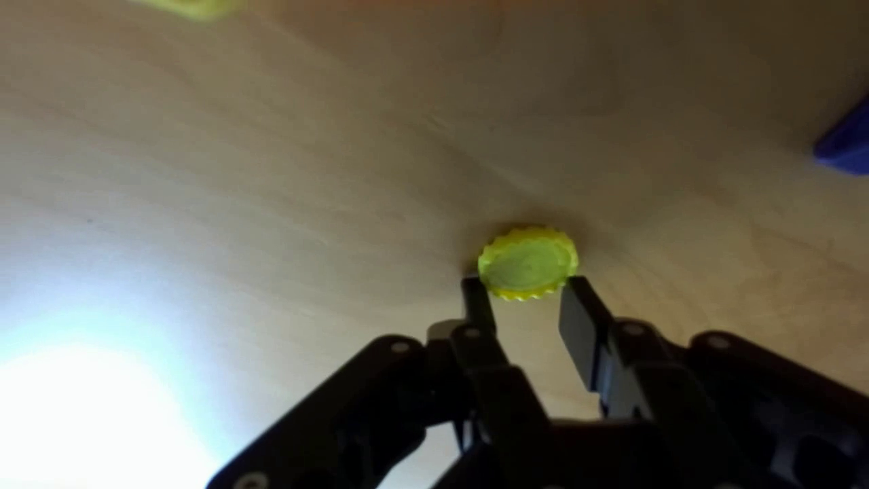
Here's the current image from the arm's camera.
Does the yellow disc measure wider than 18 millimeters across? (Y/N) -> Y
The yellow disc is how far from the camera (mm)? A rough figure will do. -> The camera is 156 millimeters from the yellow disc.
